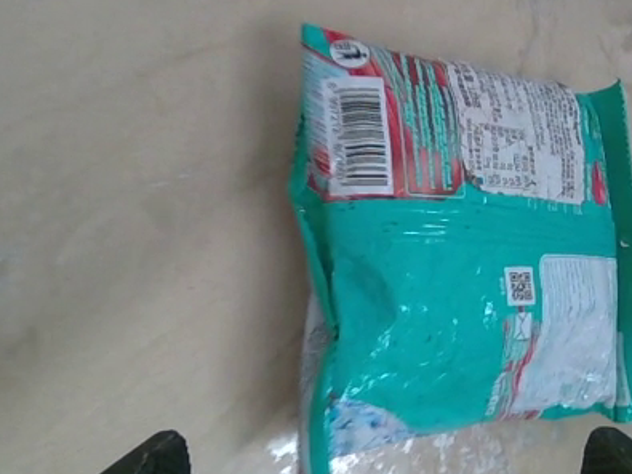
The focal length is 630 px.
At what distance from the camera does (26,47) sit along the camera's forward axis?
181 millimetres

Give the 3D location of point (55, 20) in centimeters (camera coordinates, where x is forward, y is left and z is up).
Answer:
(18.6, 7.4, 6.2)

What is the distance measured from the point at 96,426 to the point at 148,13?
12.2 cm

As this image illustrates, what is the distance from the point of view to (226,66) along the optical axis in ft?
0.675

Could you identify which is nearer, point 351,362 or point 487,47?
point 351,362

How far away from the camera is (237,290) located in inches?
7.68

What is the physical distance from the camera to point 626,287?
226 mm

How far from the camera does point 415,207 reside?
0.583 ft

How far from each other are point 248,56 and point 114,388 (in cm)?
11.1

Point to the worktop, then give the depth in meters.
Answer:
(64, 104), 0.183 meters

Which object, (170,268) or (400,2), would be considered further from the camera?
(400,2)

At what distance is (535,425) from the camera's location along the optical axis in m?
0.236

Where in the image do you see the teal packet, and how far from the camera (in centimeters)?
(472, 265), 18.2 centimeters

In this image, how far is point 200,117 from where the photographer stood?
19.9cm

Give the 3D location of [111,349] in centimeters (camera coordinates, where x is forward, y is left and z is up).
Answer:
(17.7, 5.6, -3.1)

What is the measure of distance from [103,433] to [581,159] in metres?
0.177

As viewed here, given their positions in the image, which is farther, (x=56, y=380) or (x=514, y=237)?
(x=514, y=237)

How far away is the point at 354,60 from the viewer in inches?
7.31

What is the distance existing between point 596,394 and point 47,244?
190 millimetres
